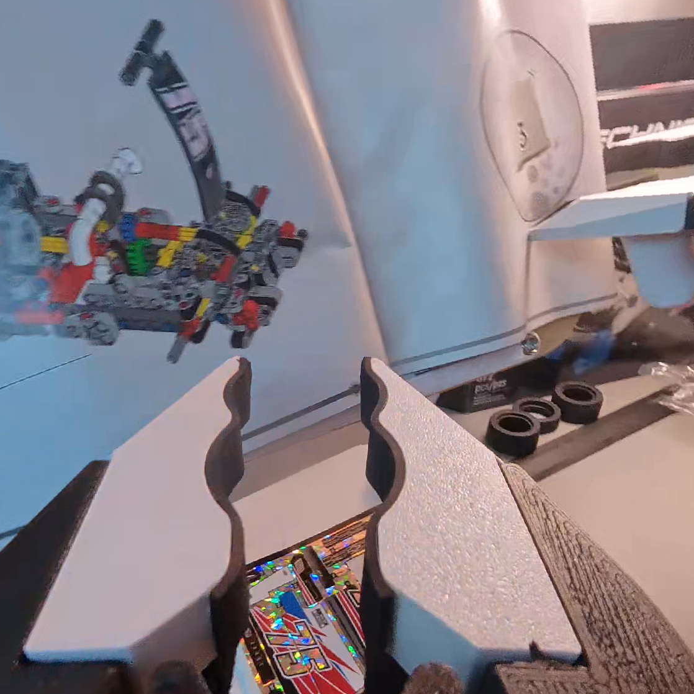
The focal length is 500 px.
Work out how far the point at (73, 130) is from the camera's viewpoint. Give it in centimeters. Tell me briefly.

Looks like 17.3 centimeters.

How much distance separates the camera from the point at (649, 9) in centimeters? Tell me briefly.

Around 48.9 centimeters.

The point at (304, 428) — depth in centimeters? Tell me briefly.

About 21.0 centimeters.

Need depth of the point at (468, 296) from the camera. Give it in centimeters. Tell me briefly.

Roughly 25.3 centimeters.

